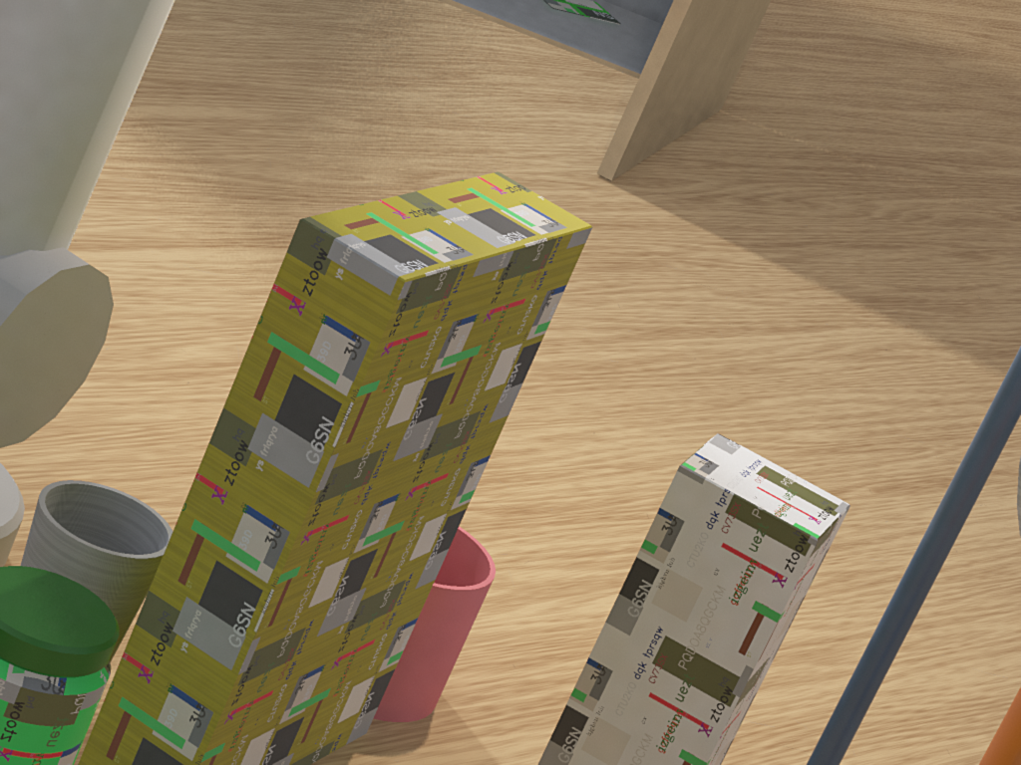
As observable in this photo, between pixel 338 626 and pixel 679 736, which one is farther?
pixel 679 736

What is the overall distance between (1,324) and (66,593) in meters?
0.224

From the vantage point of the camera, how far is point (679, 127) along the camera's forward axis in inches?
107.13

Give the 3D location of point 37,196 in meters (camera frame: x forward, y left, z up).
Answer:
(1.438, 0.225, 0.088)

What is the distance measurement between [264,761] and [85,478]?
11.71 inches

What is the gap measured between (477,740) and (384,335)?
368 mm

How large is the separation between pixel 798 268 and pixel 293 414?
4.212ft

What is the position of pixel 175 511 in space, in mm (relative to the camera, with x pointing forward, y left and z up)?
(1682, 186, -72)

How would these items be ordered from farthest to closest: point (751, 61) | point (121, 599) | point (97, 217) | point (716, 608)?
point (751, 61), point (97, 217), point (716, 608), point (121, 599)

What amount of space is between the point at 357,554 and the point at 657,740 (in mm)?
222

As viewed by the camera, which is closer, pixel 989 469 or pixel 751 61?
pixel 989 469

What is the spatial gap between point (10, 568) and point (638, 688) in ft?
1.311

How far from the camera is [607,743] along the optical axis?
1.538m

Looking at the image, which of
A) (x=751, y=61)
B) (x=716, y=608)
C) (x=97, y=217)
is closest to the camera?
(x=716, y=608)

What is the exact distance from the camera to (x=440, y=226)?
1.350 meters

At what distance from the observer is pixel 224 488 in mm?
1330

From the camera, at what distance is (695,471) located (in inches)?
58.59

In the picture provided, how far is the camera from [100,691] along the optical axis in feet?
4.027

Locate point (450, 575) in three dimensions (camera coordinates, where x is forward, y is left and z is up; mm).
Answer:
(1610, 32, -103)

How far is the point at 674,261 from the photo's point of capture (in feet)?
7.965

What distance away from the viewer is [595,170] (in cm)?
256.2

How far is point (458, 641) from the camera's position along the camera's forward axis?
1565mm
